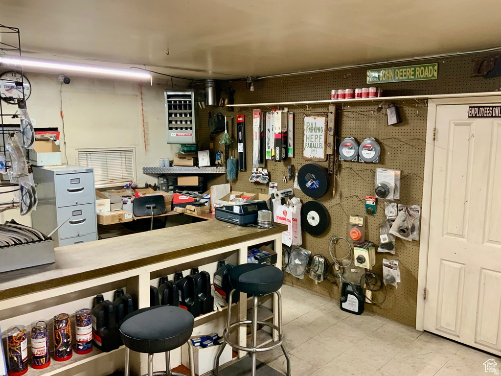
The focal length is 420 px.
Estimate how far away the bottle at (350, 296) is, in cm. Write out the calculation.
Edge pixels: (352, 283), (352, 313)
True size ~ 28.0 cm
Apparent size = 313 - 283 = 30 px
Depth = focal length * true size / apparent size = 420 * 28.0 / 30 = 392.0 cm
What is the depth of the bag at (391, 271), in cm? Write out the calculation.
Edge pixels: (396, 260), (396, 288)
True size ~ 23.7 cm
Apparent size = 288 - 260 = 28 px
Depth = focal length * true size / apparent size = 420 * 23.7 / 28 = 355.5 cm
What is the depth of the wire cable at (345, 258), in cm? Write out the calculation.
Edge pixels: (339, 236), (339, 268)
True size ~ 30.9 cm
Apparent size = 268 - 236 = 32 px
Depth = focal length * true size / apparent size = 420 * 30.9 / 32 = 405.6 cm
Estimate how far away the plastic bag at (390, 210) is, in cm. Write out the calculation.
Edge pixels: (391, 202), (391, 219)
True size ~ 14.7 cm
Apparent size = 219 - 202 = 17 px
Depth = focal length * true size / apparent size = 420 * 14.7 / 17 = 363.2 cm
